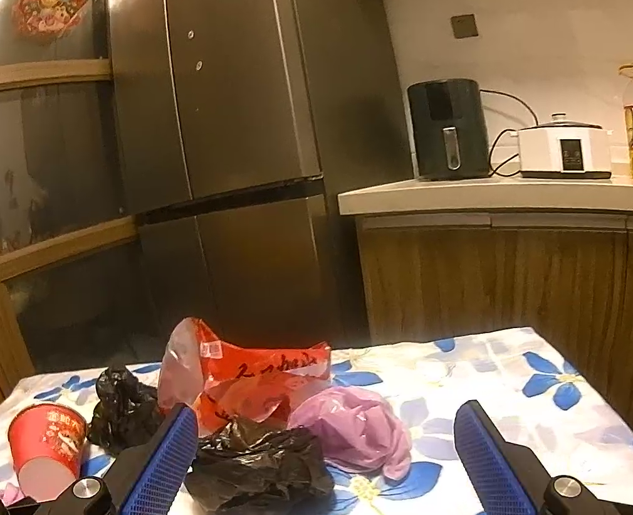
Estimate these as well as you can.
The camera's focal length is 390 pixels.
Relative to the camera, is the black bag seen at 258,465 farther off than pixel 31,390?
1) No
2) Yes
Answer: 1) No
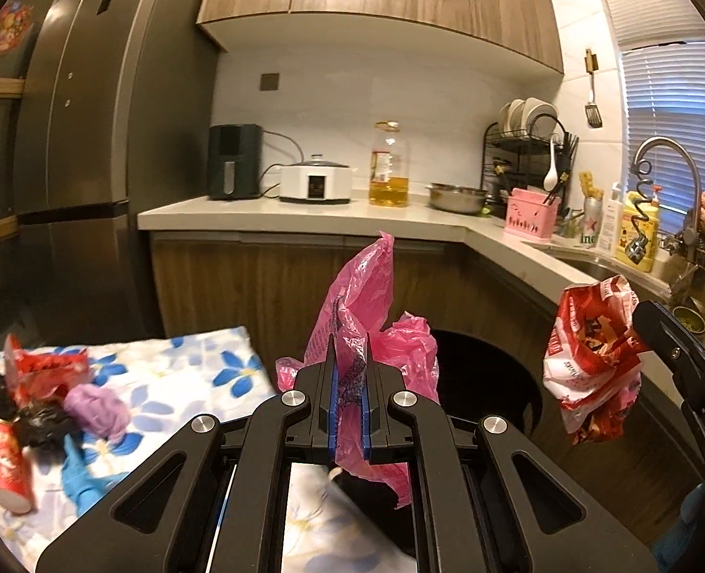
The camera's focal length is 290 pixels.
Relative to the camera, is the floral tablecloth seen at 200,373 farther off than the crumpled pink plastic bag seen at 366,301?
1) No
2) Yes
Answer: 2) Yes
